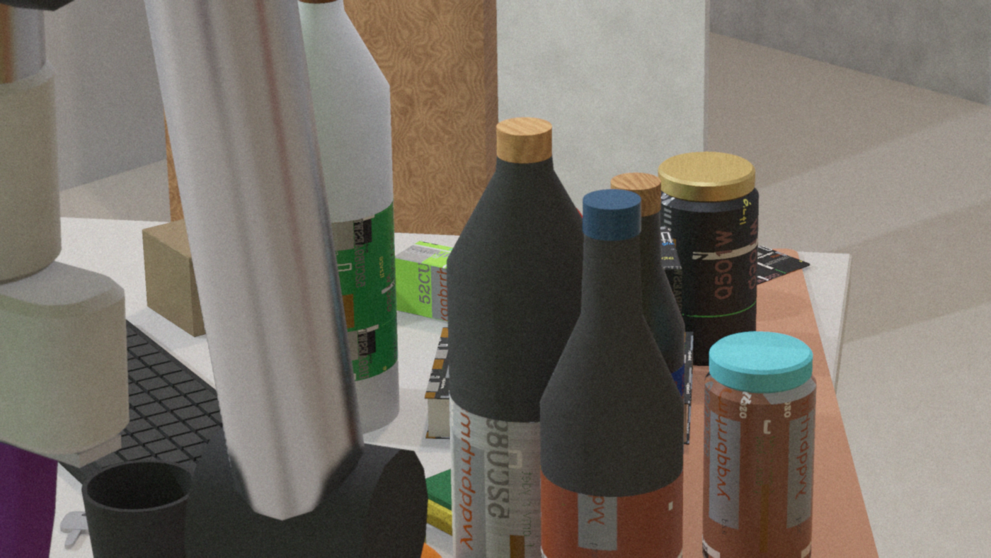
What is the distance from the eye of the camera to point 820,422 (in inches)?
73.58

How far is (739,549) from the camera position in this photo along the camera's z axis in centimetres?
164.8

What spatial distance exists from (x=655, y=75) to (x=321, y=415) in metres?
2.44

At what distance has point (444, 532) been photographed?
1.73 m

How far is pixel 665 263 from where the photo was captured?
1.71m

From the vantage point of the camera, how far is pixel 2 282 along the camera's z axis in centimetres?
101.5

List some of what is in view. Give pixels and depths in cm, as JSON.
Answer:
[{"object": "jar", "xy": [759, 447], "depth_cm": 162.0}]

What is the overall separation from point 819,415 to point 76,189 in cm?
294.0

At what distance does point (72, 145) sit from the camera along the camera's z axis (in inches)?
182.79

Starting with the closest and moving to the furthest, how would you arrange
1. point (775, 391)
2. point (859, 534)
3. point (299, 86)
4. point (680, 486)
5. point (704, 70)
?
point (299, 86) < point (680, 486) < point (775, 391) < point (859, 534) < point (704, 70)

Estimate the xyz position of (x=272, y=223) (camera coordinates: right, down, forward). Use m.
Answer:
(-0.102, -0.025, 1.259)

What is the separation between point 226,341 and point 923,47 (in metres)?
3.90

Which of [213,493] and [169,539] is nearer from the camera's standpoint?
[213,493]

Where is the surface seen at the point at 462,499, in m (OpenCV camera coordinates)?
(-0.018, 0.124, 1.551)

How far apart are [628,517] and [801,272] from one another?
710 mm

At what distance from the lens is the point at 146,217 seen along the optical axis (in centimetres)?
452.9

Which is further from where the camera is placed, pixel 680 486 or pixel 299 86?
pixel 680 486

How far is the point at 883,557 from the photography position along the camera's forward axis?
133.55 inches
